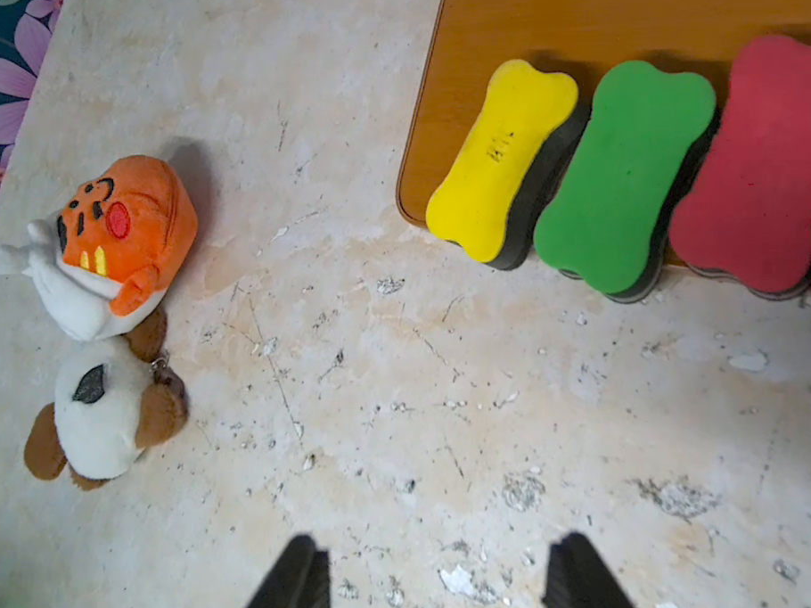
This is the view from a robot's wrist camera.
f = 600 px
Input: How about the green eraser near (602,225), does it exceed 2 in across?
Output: no
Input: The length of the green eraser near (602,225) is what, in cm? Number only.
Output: 6.9
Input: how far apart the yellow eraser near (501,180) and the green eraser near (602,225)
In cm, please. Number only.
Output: 4.0
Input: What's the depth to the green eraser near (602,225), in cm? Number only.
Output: 19.4
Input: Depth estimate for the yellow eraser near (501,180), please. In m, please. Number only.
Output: 0.216
